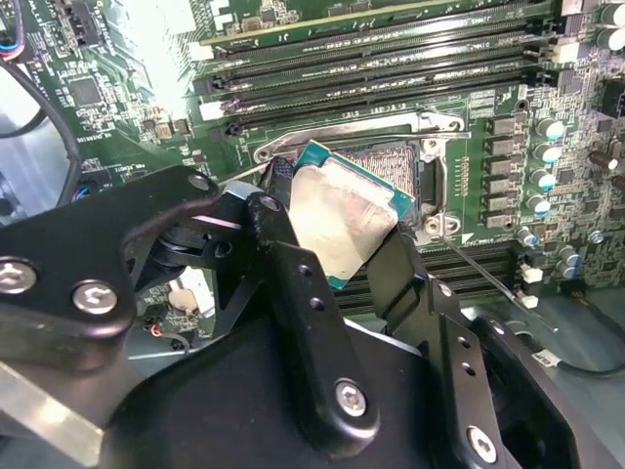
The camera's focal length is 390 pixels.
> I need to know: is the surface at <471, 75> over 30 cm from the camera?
no
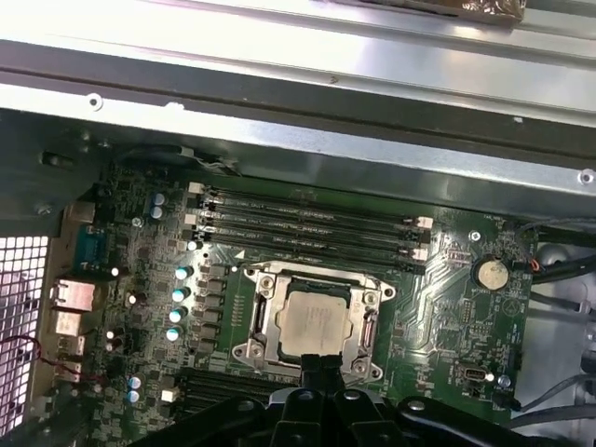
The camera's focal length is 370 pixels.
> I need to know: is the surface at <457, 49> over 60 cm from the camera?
no
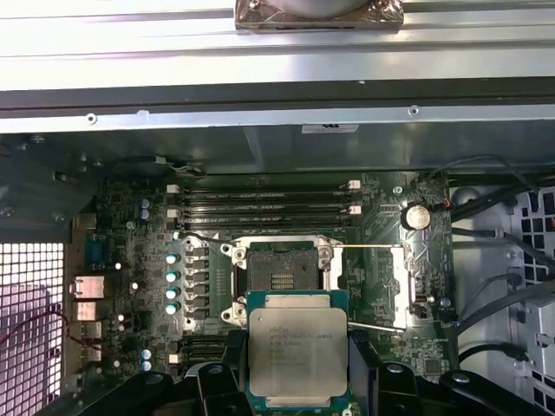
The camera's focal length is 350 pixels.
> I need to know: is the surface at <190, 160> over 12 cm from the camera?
yes
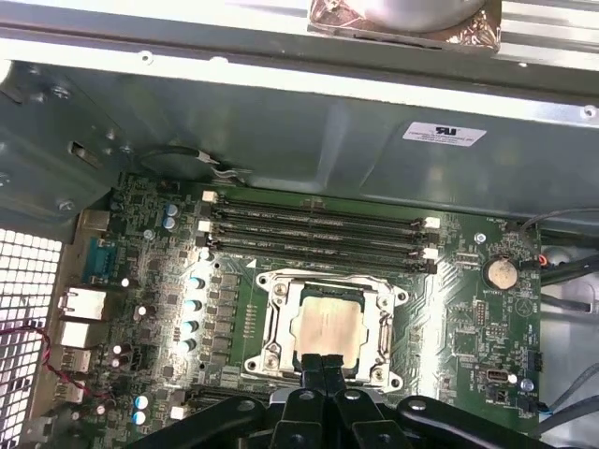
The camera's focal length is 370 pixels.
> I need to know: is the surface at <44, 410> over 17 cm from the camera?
yes
